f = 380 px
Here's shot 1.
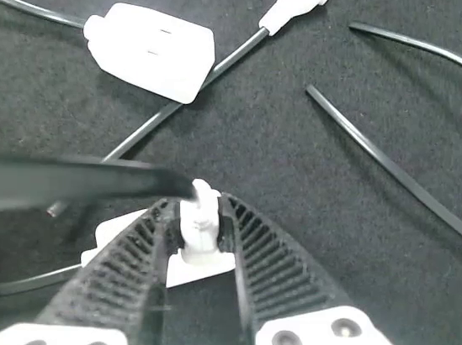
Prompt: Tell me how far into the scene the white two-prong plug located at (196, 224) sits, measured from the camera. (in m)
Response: Seen from the camera, the white two-prong plug located at (196, 224) lies at a depth of 0.117 m.

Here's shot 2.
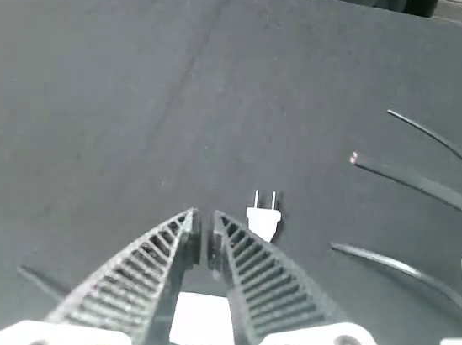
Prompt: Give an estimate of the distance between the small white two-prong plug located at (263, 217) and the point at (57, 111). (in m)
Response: distance from the small white two-prong plug located at (263, 217) to the point at (57, 111) is roughly 0.209 m

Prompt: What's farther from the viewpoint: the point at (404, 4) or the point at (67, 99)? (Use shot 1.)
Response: Between the point at (67, 99) and the point at (404, 4), the one that lies farther from the camera is the point at (404, 4).

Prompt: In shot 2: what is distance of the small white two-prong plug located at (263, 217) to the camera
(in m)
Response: The small white two-prong plug located at (263, 217) has a depth from the camera of 0.273 m.

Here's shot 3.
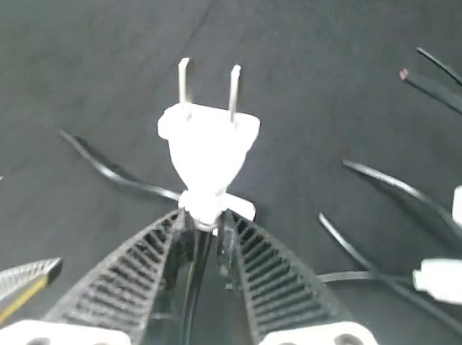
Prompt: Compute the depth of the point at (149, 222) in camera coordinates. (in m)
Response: The image puts the point at (149, 222) at a depth of 0.305 m.

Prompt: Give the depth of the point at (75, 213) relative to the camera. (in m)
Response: From the lens, the point at (75, 213) is about 0.314 m away.

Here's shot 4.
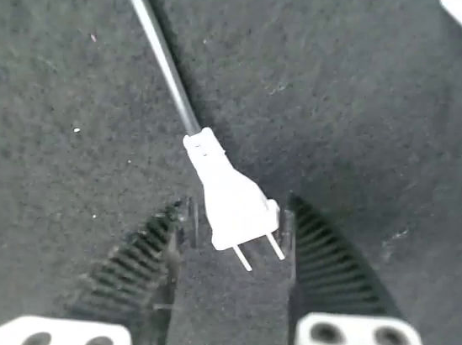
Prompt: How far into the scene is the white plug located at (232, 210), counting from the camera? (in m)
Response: From where the picture was taken, the white plug located at (232, 210) is about 0.117 m away.

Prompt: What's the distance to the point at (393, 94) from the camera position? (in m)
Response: The point at (393, 94) lies at roughly 0.114 m from the camera.

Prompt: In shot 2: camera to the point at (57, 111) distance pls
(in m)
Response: Relative to the camera, the point at (57, 111) sits at a depth of 0.339 m.

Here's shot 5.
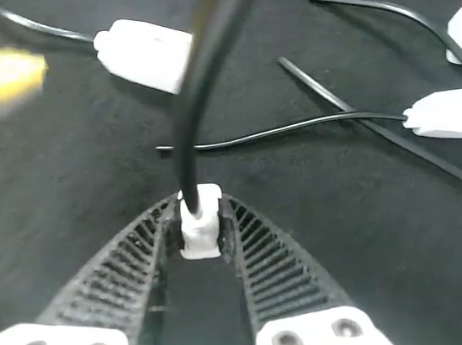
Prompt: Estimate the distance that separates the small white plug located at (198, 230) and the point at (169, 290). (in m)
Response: Measured point to point, the small white plug located at (198, 230) and the point at (169, 290) are 0.085 m apart.

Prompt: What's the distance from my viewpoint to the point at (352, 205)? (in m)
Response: From the viewpoint of this photo, the point at (352, 205) is 0.198 m away.

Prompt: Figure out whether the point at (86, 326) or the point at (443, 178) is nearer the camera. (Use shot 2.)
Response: In the comparison between the point at (443, 178) and the point at (86, 326), the closer to the camera is the point at (86, 326).

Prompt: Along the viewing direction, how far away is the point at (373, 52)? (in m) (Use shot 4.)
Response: Seen from the camera, the point at (373, 52) lies at a depth of 0.109 m.

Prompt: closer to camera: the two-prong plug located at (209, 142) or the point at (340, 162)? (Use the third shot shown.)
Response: Depth-wise, of the two-prong plug located at (209, 142) and the point at (340, 162), the nearer is the two-prong plug located at (209, 142).

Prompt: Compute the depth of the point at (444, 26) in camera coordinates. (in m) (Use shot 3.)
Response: The point at (444, 26) lies at roughly 0.298 m from the camera.

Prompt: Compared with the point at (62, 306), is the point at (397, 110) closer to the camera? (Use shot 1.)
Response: no

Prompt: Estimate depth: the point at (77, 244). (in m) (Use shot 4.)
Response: The image puts the point at (77, 244) at a depth of 0.141 m.

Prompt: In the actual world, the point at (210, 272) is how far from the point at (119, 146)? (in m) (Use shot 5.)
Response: The Euclidean distance from the point at (210, 272) to the point at (119, 146) measures 0.086 m.

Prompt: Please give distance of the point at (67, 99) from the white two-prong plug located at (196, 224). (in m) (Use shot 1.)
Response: The straight-line distance between the point at (67, 99) and the white two-prong plug located at (196, 224) is 0.095 m.

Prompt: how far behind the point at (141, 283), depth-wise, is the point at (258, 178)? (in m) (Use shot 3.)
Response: The front-to-back separation from the point at (141, 283) back to the point at (258, 178) is 0.208 m.

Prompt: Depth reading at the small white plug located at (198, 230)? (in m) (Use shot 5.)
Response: The depth of the small white plug located at (198, 230) is 0.121 m.

